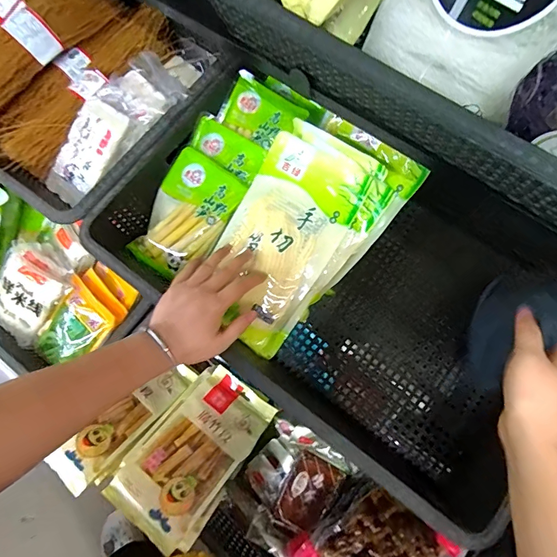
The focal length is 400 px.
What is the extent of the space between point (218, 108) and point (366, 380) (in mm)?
440

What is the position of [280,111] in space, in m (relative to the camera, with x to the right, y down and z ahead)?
(0.003, -0.240, 0.569)

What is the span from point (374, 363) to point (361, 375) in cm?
2.4

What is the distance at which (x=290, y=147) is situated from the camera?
518mm

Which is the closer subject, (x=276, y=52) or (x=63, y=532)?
(x=276, y=52)

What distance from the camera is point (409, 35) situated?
306 mm

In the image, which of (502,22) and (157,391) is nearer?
(502,22)

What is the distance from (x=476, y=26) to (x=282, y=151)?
0.283 m

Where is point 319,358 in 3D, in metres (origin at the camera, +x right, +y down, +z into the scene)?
(0.055, 0.107, 0.539)

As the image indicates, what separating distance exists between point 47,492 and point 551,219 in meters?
1.420

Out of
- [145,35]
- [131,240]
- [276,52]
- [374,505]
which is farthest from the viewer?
[145,35]

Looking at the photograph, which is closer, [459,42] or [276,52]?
[459,42]

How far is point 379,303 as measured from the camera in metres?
0.555

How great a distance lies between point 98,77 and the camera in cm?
61.8

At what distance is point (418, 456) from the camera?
1.618 ft

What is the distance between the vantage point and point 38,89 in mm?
605

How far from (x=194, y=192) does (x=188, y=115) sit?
0.359ft

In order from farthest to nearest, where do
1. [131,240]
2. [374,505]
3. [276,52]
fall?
[131,240] > [374,505] > [276,52]

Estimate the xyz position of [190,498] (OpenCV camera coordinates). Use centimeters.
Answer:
(-11.6, 29.0, 53.1)

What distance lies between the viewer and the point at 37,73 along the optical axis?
0.596 metres

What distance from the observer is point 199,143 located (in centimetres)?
57.1

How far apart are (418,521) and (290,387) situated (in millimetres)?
243

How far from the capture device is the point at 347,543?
1.610 feet
